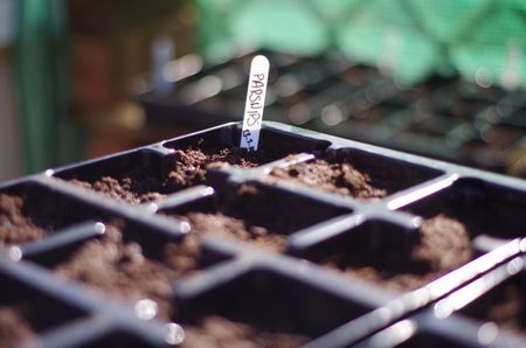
Question: Width across the plastic marker stake near (255, 103), please. Tell me briefly.
Answer: About 1.5 cm, judging by the image.

Question: the depth at the plastic marker stake near (255, 103)? Tell me briefly.
Answer: About 105.5 cm.

